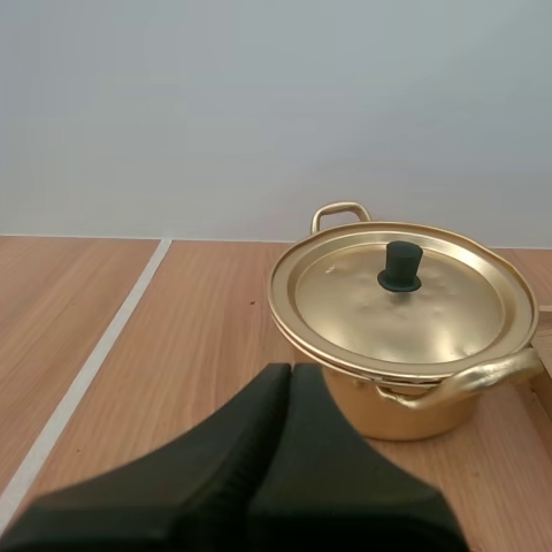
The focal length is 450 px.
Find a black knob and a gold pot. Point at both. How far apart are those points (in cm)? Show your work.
Black knob: pixel (399, 278), depth ≈ 27.7 cm
Gold pot: pixel (420, 321), depth ≈ 25.8 cm
Gap across the image ≈ 2.6 cm
Depth gap = 27.7 − 25.8 = 1.9 cm
Distance = √(gap across the image² + depth gap²) = √(2.6² + 1.9²) = 3.2 cm
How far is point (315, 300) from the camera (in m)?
0.28
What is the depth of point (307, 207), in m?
0.47
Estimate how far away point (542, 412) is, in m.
0.30
